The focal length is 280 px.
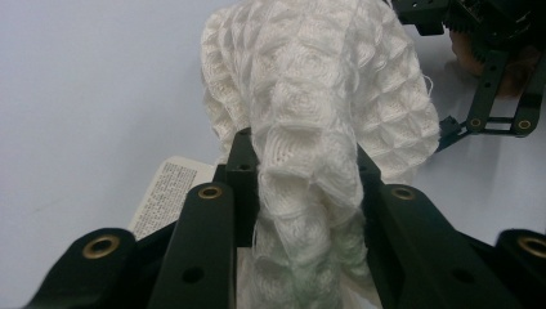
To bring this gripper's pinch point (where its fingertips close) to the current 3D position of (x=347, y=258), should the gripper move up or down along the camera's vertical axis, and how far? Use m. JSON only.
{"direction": "down", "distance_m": 0.027}

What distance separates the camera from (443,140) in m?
0.183

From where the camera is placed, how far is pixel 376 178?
80 mm

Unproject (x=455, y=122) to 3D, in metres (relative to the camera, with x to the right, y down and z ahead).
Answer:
(0.119, -0.021, 0.181)

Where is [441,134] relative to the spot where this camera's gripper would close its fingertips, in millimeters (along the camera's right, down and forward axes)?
(100, -15, 70)

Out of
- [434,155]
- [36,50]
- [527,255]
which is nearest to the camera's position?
[527,255]

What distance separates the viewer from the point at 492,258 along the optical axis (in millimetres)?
64

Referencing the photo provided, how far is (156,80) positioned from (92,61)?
0.060 meters

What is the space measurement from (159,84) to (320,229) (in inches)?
7.93

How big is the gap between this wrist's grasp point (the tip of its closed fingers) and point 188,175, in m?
0.105

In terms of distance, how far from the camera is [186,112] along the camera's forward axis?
0.707 ft

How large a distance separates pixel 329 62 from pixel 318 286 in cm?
6.0

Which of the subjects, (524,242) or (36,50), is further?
(36,50)

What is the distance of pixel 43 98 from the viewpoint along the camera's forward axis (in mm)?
215

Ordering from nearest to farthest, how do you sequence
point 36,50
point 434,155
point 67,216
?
point 67,216 < point 434,155 < point 36,50

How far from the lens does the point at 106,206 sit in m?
0.181

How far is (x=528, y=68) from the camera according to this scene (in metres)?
0.166

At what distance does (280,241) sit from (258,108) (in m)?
0.037

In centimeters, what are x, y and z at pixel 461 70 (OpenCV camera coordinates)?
(16.8, -7.6, 24.8)

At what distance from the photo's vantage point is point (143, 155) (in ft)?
0.651

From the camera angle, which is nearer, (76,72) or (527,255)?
(527,255)

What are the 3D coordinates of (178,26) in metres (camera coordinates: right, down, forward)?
(-0.087, -0.118, 0.256)

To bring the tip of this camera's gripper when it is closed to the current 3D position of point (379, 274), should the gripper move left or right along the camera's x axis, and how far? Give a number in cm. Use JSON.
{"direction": "right", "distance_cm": 1.8}

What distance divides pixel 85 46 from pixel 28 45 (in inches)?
1.84

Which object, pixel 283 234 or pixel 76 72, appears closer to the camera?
pixel 283 234

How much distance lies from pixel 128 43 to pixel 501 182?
1.049ft

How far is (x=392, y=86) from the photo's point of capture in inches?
4.01
